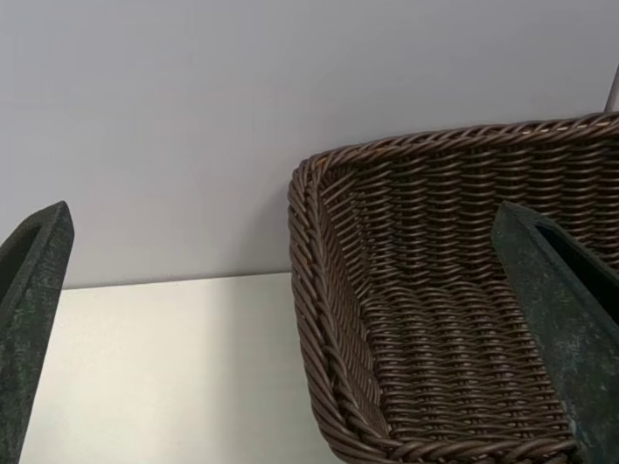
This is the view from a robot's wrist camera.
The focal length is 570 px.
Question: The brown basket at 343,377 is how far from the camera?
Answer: 23 centimeters

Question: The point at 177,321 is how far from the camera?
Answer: 38 centimeters

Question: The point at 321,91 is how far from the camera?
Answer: 32 centimeters

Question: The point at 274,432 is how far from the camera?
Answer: 32 centimeters

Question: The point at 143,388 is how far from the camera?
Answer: 35 centimeters

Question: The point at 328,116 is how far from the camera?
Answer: 33 centimeters

